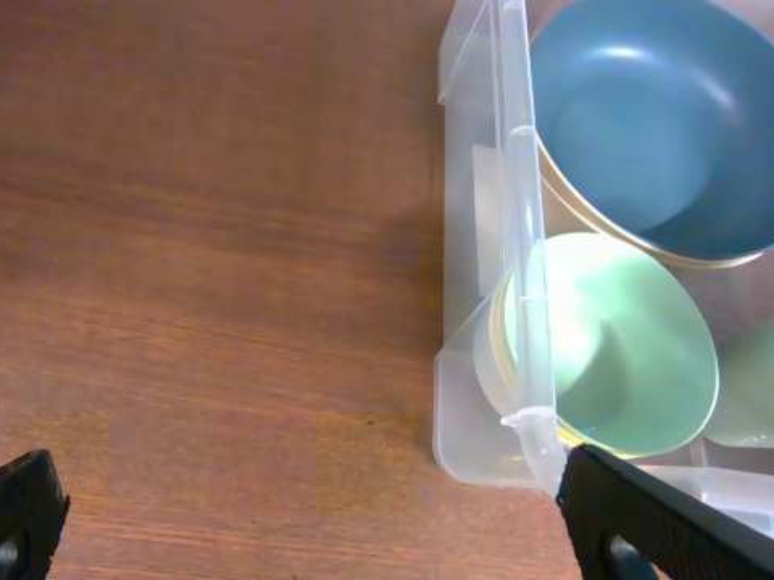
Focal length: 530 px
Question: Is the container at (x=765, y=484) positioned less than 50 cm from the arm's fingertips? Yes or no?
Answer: yes

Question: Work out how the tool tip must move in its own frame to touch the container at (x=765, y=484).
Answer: 17.9 cm right; 8.7 cm down; 8.1 cm forward

